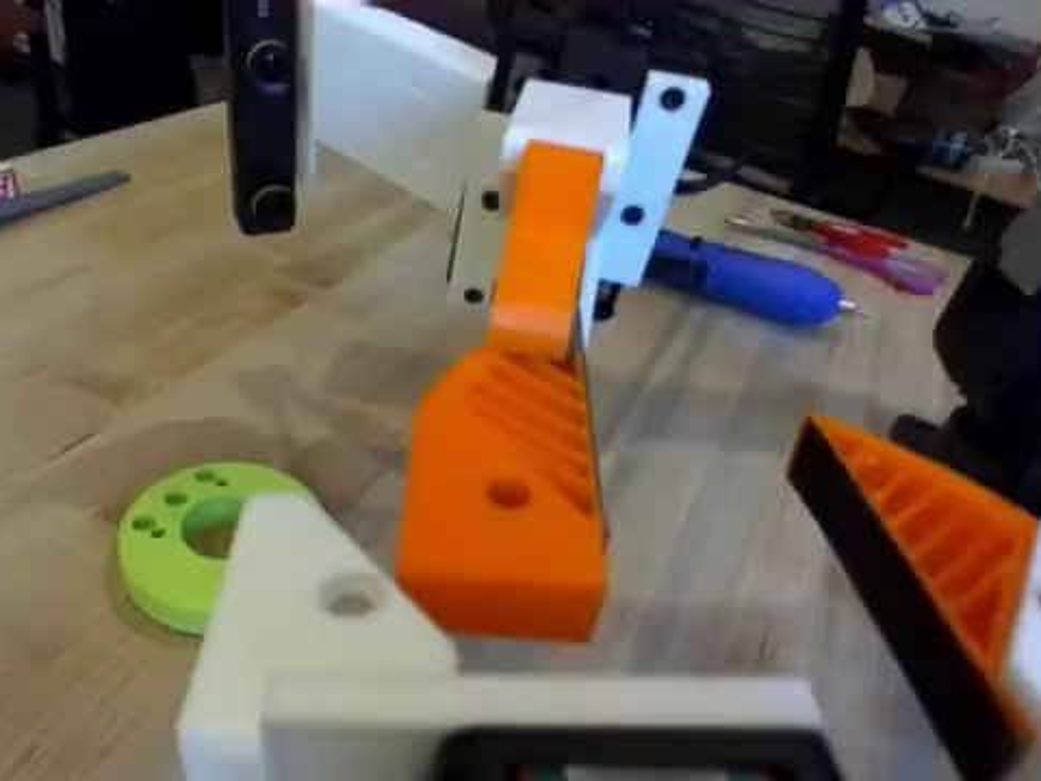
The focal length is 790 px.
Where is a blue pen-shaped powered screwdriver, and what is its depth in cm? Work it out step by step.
Pixel: (747, 274)
Opposite edges: (737, 308), (755, 253)
Size in pixels = √((755 − 737)² + (308 − 253)²) = 58 px
Real size ≈ 4.6 cm
Distance from the camera = focal length × real size ÷ size in pixels = 790 × 4.6 ÷ 58 = 62.7 cm
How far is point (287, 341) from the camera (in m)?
0.503
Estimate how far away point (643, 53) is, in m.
0.236
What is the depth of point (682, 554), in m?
0.405
